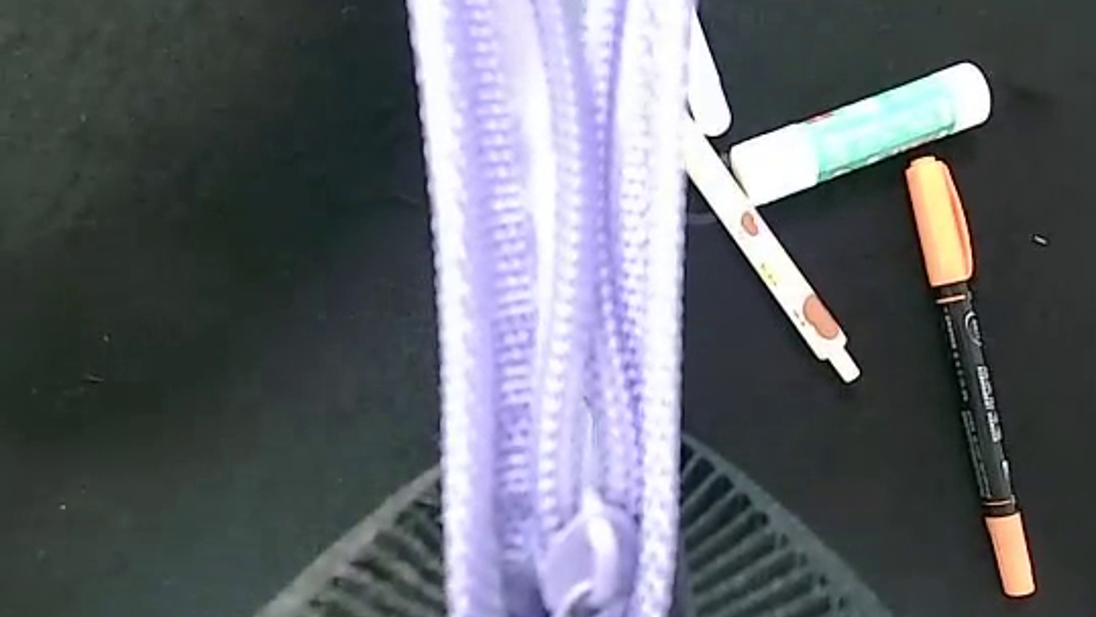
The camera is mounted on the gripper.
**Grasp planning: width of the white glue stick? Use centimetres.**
1.9 cm.

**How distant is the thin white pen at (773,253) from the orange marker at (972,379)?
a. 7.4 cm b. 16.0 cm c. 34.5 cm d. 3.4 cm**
a. 7.4 cm

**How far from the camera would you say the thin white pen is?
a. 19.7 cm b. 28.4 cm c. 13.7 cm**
b. 28.4 cm

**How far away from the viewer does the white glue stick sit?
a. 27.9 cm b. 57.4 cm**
a. 27.9 cm

